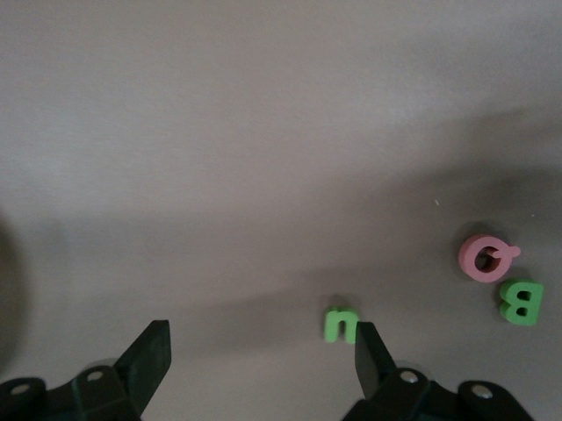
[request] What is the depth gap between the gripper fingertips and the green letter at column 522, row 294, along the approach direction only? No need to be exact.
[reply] around 77 millimetres
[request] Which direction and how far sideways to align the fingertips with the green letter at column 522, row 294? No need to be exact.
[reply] 180 millimetres right
